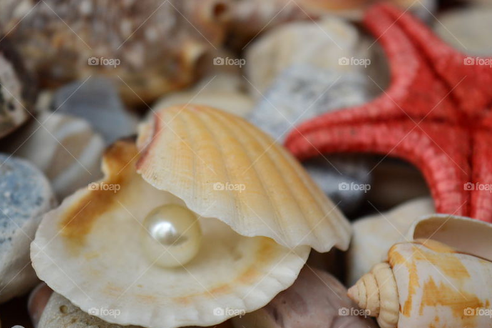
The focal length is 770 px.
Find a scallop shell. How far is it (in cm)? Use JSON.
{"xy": [138, 285], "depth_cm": 10.9}
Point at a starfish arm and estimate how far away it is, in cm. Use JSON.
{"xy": [405, 147], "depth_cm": 12.5}
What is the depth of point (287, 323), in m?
0.107
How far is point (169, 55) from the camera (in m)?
0.156
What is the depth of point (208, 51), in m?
0.161
